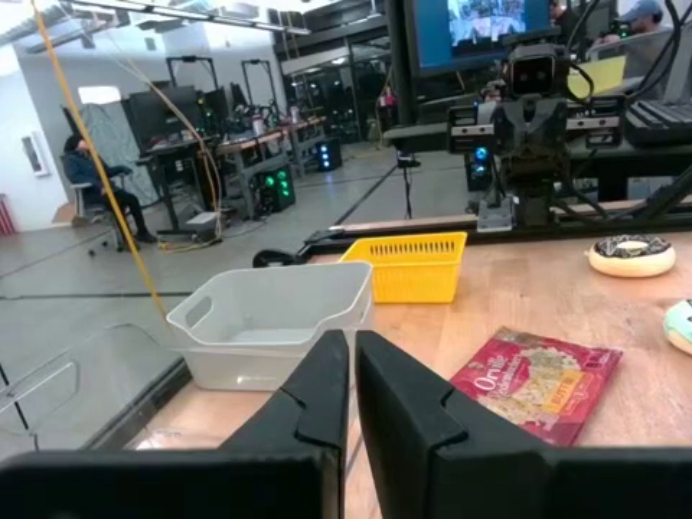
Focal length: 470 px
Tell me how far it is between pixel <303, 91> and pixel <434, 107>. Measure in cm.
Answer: around 461.8 centimetres
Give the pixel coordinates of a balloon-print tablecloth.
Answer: no balloon-print tablecloth in this image
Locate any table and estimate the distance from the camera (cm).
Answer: <531, 310>, 51.4 centimetres
